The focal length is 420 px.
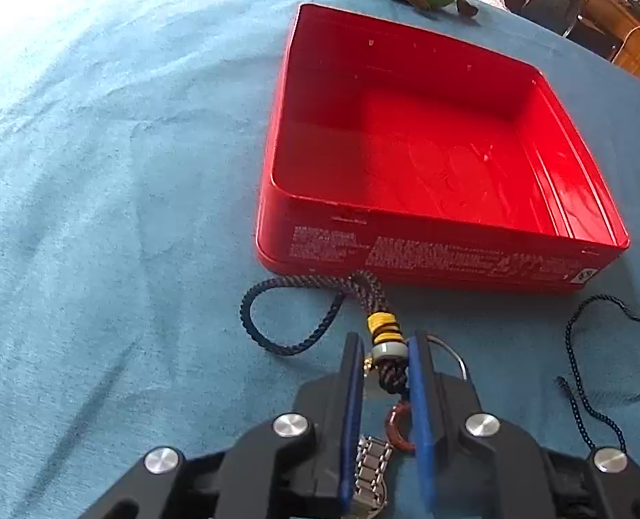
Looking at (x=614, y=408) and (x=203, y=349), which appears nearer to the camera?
(x=203, y=349)

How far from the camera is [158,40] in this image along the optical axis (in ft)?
1.148

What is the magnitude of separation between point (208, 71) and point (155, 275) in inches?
7.91

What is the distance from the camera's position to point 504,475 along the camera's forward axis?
6.1cm

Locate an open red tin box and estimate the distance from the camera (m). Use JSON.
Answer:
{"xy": [438, 154], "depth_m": 0.338}

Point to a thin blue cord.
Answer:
(581, 378)

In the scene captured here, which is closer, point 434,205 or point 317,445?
point 317,445

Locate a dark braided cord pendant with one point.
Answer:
[384, 337]

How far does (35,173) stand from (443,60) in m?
0.363

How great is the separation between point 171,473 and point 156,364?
14.8 centimetres

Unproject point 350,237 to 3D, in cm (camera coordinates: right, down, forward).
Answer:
(1.6, -1.2, 21.7)

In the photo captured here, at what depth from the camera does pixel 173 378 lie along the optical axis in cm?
20.2

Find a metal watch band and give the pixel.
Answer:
(367,487)

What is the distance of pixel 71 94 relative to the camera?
291mm

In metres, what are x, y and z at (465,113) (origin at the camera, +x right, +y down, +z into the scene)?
(0.142, -0.147, 0.382)

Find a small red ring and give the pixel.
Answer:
(401,429)

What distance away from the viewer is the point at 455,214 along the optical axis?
30.5cm

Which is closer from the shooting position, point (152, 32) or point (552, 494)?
point (552, 494)

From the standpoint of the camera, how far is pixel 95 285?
0.217 meters

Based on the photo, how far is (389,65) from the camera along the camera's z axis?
0.362 m

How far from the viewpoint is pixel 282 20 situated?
407 mm

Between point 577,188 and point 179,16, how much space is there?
1.407ft
